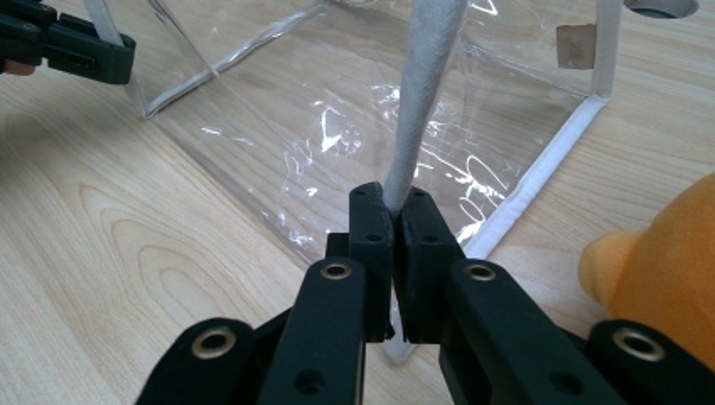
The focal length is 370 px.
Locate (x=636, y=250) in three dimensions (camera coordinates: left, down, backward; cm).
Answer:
(-8.8, 1.5, -11.4)

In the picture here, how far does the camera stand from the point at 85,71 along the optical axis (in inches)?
8.86

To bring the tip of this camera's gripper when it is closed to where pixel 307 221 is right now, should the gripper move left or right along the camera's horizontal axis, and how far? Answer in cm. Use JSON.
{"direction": "left", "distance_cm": 3.5}

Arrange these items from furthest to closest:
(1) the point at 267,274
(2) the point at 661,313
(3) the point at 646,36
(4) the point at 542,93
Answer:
(3) the point at 646,36 > (4) the point at 542,93 > (1) the point at 267,274 > (2) the point at 661,313

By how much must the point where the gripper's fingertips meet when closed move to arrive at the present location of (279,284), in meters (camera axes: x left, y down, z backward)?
(0.046, 0.033, -0.064)

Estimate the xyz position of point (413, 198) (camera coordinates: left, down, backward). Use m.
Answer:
(-0.017, -0.001, -0.111)

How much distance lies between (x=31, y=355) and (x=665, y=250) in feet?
0.830

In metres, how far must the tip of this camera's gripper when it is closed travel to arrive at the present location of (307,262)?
0.081

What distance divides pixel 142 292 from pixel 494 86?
241mm

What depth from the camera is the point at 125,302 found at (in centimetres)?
18.0

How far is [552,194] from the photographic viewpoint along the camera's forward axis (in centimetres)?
18.9

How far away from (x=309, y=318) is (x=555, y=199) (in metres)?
0.169

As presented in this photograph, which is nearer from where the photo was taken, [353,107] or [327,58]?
[353,107]

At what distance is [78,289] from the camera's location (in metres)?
0.187

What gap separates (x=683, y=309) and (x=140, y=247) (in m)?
0.226

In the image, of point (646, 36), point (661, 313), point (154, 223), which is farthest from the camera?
point (646, 36)

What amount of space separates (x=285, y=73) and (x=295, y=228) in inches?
5.54

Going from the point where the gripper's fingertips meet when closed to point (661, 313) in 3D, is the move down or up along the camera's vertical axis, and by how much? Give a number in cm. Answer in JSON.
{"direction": "down", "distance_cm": 2.3}

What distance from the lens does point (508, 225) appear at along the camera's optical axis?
18.0 cm

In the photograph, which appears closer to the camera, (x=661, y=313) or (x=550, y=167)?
(x=661, y=313)

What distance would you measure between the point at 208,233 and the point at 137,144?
103 millimetres

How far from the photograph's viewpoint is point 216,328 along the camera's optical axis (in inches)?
2.38

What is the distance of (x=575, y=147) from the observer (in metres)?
0.206

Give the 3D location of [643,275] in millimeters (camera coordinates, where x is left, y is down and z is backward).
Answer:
(-83, 21, -105)

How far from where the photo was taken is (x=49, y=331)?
0.575ft

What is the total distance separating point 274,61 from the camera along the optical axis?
0.945ft
